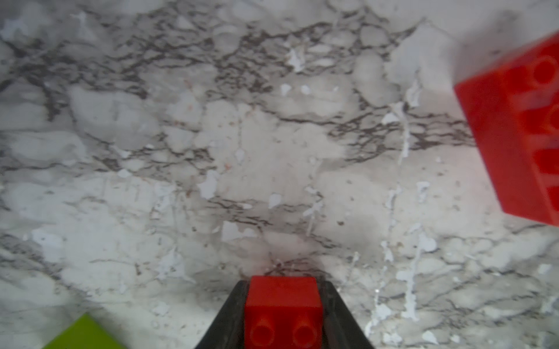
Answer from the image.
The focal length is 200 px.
Camera distance of the small red brick at (283, 311) in mm? Roughly is fine. Spell it out.
Seventy-two millimetres.
